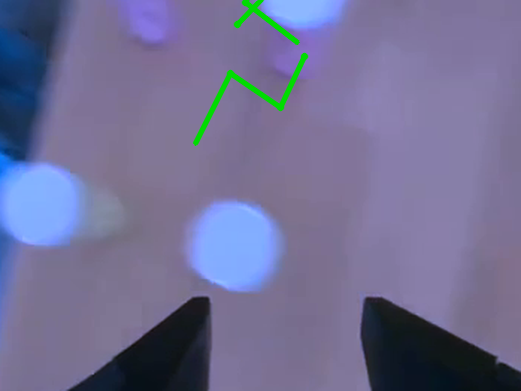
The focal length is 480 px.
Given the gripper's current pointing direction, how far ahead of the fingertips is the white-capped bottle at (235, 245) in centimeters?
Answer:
4.2 centimetres
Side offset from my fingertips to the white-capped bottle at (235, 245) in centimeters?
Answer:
1.1 centimetres to the left
